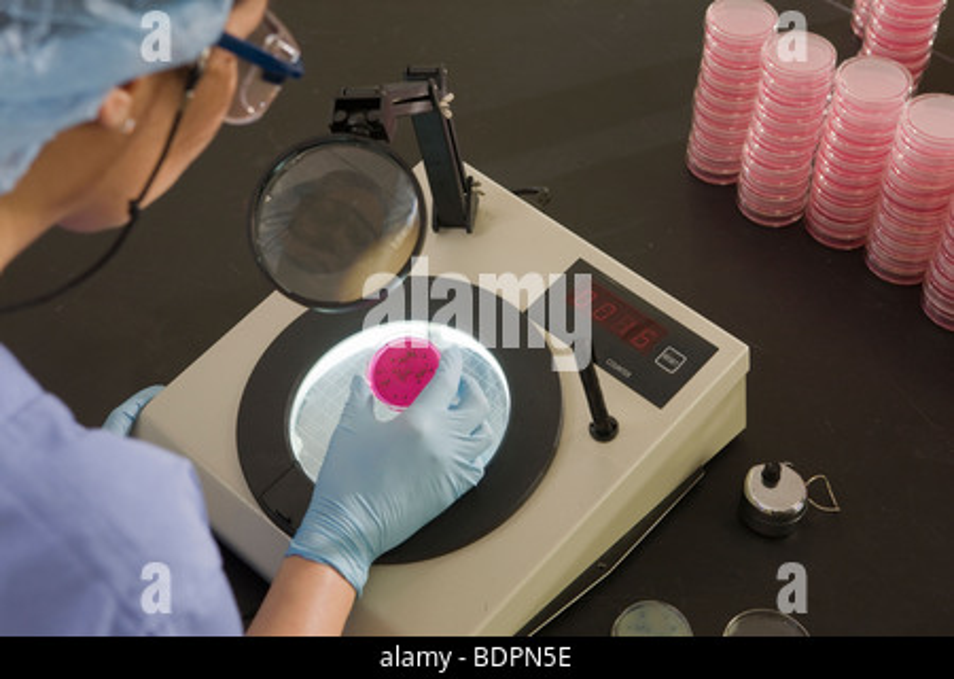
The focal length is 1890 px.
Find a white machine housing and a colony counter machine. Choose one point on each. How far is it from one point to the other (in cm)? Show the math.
White machine housing: at (560, 499), depth ≈ 135.0 cm
Colony counter machine: at (526, 380), depth ≈ 140.3 cm
Gap across the image ≈ 8.7 cm
Depth gap = 140.3 - 135.0 = 5.3 cm
Straight-line distance = √(gap across the image² + depth gap²) = √(8.7² + 5.3²) = 10.2 cm
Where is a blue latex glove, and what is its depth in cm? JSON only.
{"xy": [395, 472], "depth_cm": 134.6}
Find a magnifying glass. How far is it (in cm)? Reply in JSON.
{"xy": [338, 223], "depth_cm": 123.2}
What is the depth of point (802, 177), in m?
1.55
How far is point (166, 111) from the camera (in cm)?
115.4
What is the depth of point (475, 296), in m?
1.45
